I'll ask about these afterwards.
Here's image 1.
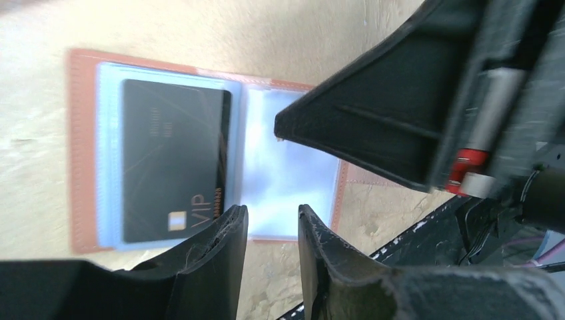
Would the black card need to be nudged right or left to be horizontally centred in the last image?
right

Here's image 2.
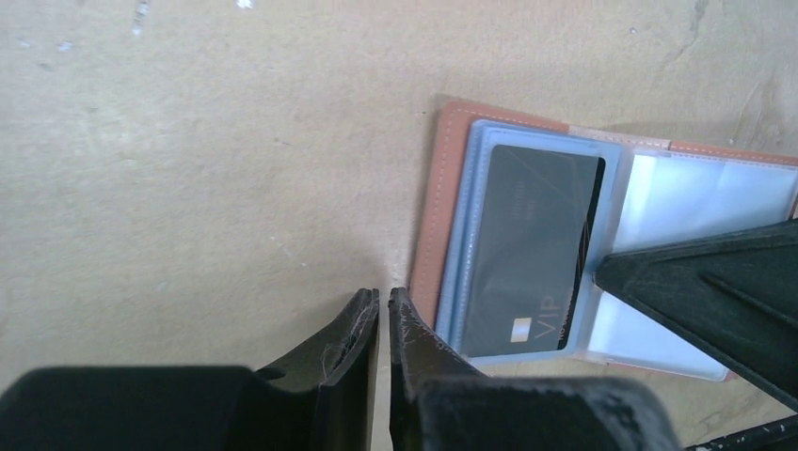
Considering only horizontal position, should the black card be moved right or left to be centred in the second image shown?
left

